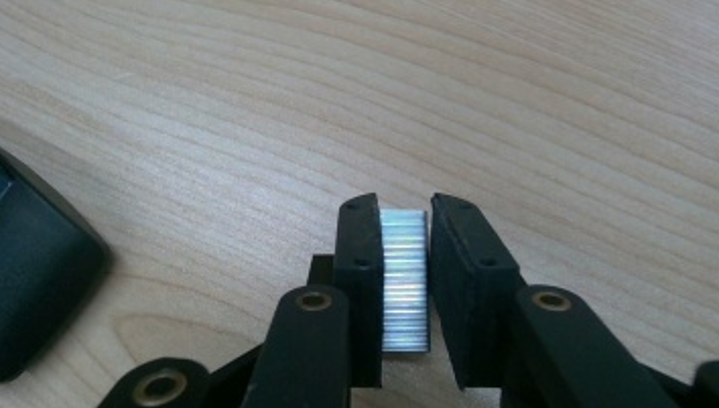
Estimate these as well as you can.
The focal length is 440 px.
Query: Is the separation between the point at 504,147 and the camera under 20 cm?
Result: yep
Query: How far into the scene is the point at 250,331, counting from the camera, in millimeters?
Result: approx. 113 mm
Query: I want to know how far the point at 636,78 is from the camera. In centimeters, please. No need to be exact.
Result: approx. 14 cm
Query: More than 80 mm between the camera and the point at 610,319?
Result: yep
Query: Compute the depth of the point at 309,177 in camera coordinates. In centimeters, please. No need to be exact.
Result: approx. 13 cm
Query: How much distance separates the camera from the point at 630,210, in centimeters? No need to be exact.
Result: approx. 12 cm
